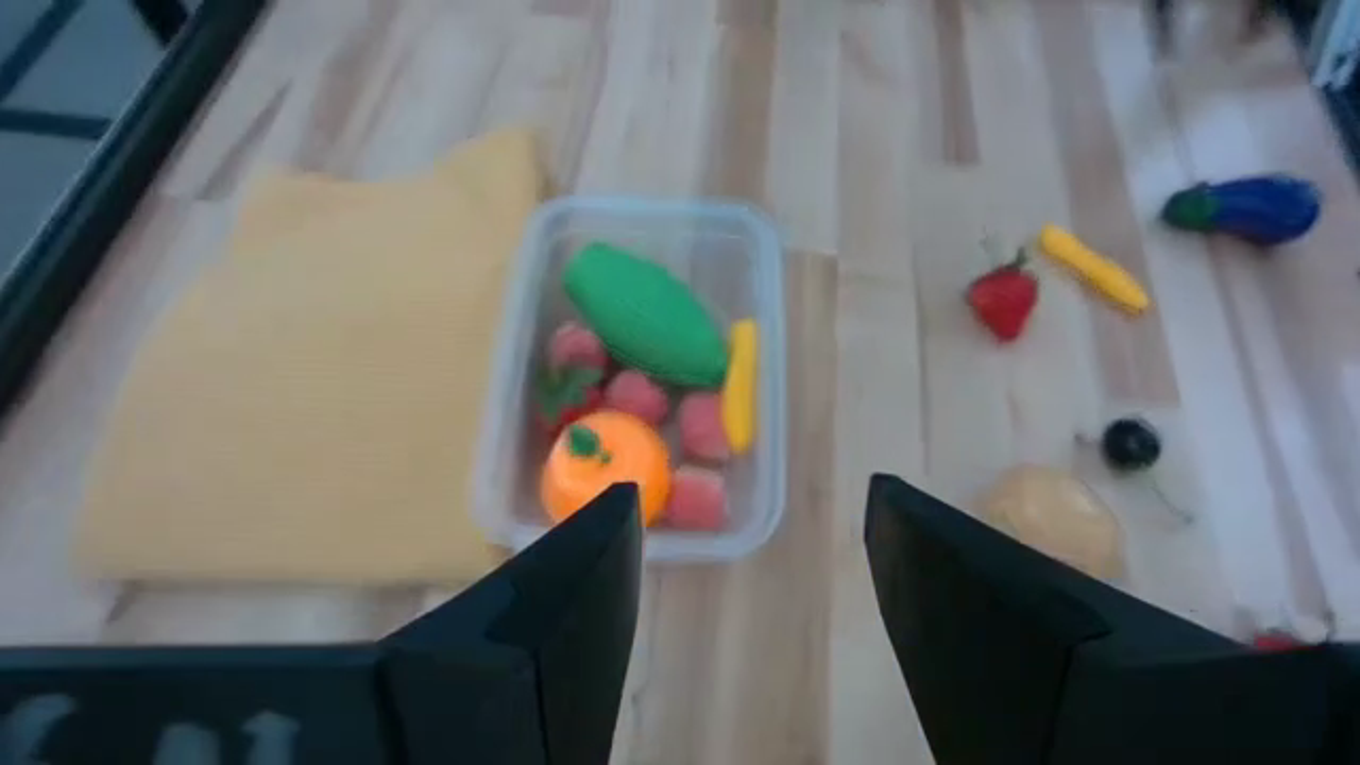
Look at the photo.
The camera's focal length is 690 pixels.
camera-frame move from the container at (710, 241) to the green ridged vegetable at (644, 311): 0.031 meters left, 0.038 meters down and 0.026 meters back
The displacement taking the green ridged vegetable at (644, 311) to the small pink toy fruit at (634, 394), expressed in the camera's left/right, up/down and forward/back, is 0.005 meters left, 0.038 meters down and 0.001 meters forward.
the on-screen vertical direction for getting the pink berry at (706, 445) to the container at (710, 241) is up
